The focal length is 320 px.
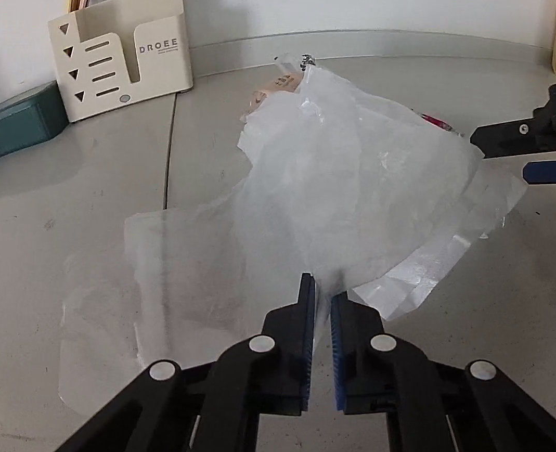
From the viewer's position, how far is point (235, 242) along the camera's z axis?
20.7 centimetres

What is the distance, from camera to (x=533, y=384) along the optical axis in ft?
0.359

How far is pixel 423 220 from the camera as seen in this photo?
0.139m

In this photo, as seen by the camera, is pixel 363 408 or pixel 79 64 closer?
pixel 363 408

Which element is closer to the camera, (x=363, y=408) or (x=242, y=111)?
(x=363, y=408)

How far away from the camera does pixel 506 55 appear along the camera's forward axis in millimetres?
574

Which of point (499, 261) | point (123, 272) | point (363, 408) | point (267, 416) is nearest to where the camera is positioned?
point (363, 408)

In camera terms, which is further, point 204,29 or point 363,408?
point 204,29

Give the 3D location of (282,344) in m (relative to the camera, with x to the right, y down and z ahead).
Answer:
(0.001, 0.033, 0.085)

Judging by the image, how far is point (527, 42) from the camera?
22.05 inches

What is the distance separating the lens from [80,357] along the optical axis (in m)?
0.151

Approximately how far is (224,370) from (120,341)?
121 millimetres

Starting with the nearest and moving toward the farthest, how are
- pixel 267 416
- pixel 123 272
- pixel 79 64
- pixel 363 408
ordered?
pixel 363 408 → pixel 267 416 → pixel 123 272 → pixel 79 64

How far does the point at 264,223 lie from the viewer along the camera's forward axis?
0.704 feet

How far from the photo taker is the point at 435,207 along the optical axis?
138 millimetres

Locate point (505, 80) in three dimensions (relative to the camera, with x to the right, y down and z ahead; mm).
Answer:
(426, -274, 448)

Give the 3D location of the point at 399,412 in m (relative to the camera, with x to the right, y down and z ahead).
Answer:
(0.024, 0.040, 0.055)

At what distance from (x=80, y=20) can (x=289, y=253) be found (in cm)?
43.4

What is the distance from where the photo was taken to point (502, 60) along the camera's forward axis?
0.574m

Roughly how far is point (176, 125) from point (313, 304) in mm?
315

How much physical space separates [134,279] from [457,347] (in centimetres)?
19.2

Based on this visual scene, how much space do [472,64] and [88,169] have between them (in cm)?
69.9

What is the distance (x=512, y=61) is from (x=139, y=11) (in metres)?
0.846
